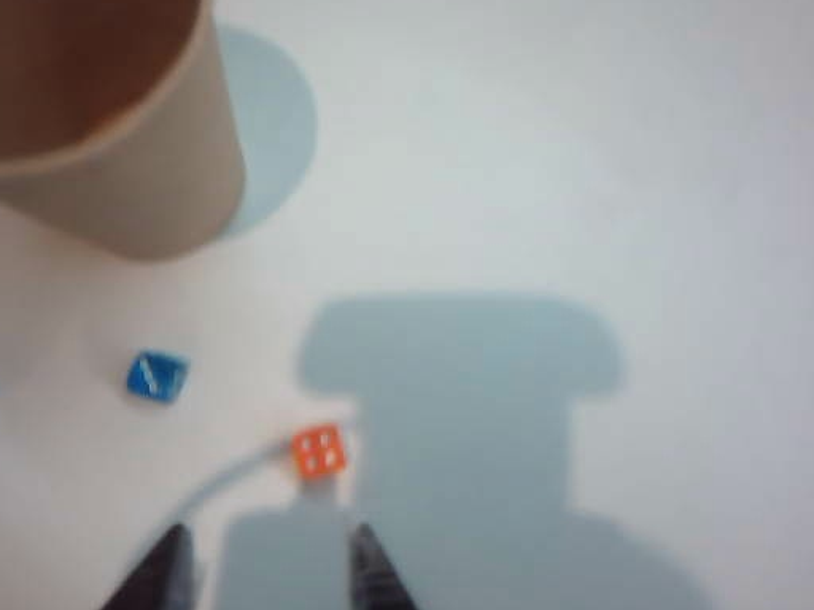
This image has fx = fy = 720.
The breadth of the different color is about 1.3 cm.
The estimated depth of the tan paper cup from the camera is 19.6 cm.
